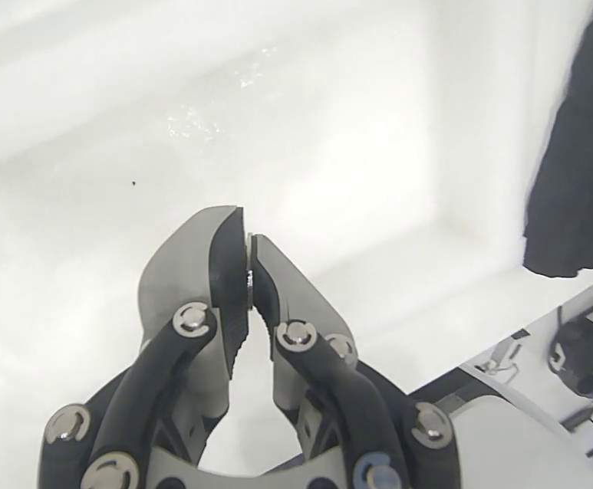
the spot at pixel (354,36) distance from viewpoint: 151mm.
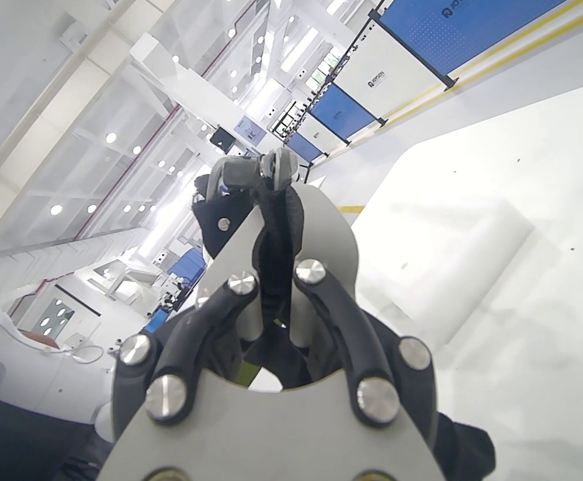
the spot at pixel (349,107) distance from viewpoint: 4089mm.
